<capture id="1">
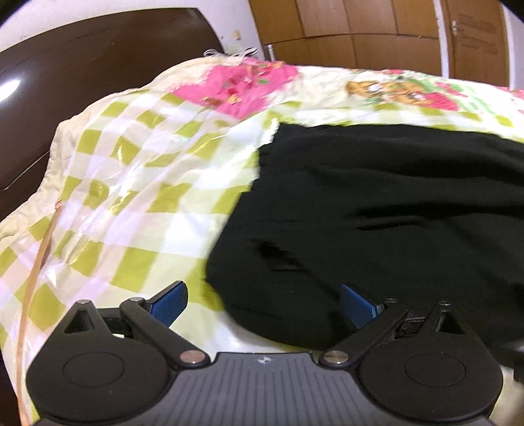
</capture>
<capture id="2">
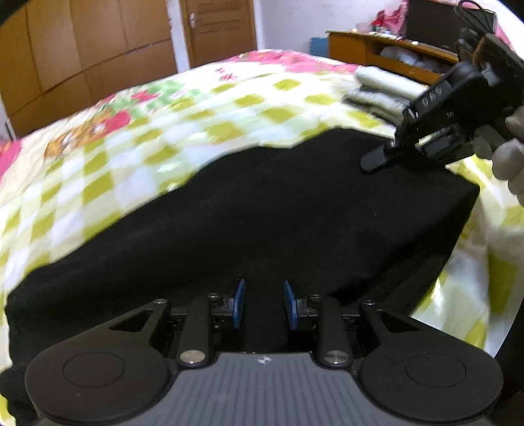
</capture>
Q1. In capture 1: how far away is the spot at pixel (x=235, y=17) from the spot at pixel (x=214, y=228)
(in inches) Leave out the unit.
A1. 82.6

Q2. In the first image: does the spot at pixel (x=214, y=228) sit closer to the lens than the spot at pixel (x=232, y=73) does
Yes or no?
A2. yes

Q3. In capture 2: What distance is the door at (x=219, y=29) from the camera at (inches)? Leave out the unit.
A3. 85.4

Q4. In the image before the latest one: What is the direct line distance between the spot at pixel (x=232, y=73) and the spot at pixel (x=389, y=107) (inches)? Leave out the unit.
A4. 22.5

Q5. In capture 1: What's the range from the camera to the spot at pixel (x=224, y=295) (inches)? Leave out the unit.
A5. 7.4

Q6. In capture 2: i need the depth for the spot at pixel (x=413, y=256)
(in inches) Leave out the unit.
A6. 6.2

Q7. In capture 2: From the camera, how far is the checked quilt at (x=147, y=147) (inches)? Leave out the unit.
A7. 14.6

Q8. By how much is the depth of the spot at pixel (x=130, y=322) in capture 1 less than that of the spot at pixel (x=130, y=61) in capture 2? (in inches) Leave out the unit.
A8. 57.2

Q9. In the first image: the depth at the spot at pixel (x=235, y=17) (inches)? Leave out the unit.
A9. 57.2

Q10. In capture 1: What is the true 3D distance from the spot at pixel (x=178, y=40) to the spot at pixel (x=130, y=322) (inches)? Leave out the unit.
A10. 50.6

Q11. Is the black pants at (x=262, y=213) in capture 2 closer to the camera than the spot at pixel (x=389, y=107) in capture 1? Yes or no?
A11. yes

